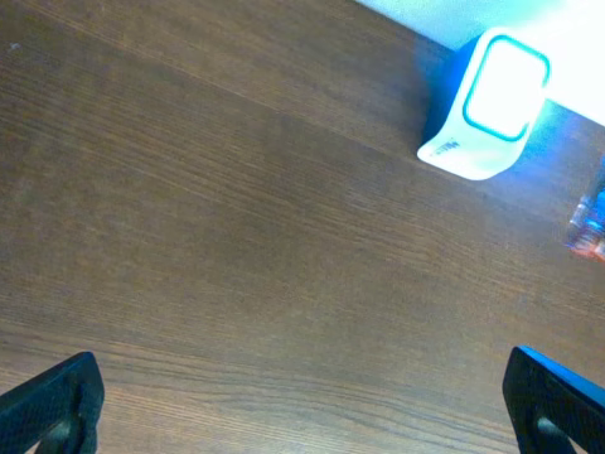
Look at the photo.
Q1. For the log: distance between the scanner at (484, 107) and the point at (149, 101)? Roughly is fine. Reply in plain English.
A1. Straight-line distance, the scanner at (484, 107) to the point at (149, 101): 31 centimetres.

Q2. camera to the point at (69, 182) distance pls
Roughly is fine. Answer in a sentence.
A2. In camera coordinates, the point at (69, 182) has a depth of 34 centimetres.

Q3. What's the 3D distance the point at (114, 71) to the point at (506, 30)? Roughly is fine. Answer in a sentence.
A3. In the real scene, the point at (114, 71) and the point at (506, 30) are separated by 36 centimetres, point to point.

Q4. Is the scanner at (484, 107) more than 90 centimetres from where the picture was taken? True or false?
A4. False.

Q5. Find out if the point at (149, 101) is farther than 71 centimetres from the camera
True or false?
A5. False.

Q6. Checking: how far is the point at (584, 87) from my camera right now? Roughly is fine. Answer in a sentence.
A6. The z-distance from the camera to the point at (584, 87) is 47 centimetres.

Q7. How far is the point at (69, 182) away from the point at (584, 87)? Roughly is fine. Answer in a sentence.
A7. distance from the point at (69, 182) to the point at (584, 87) is roughly 55 centimetres

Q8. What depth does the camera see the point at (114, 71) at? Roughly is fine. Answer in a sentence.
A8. By my estimate, the point at (114, 71) is 36 centimetres from the camera.

